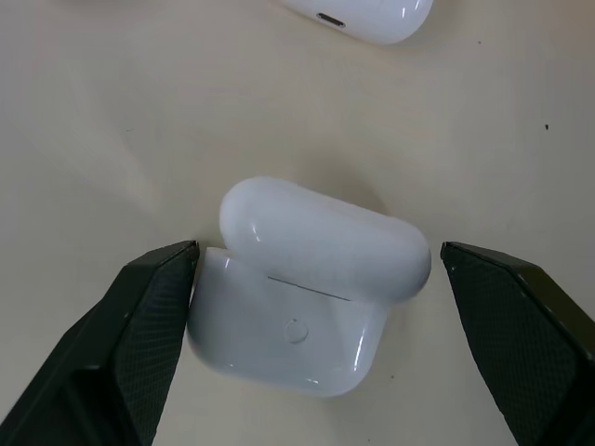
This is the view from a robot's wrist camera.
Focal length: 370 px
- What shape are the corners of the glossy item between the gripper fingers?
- Its corners are smoothly rounded.
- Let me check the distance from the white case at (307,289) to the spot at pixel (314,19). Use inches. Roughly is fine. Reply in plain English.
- Taking depth into account, the white case at (307,289) and the spot at pixel (314,19) are 3in apart.
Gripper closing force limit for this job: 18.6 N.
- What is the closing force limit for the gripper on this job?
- The gripper's closing force limit is 18.6 N.
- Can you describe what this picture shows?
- Two dark gripper fingers are positioned on either side of a glossy white case with its lid open, resting on a pale surface, with part of another white object at the top edge.
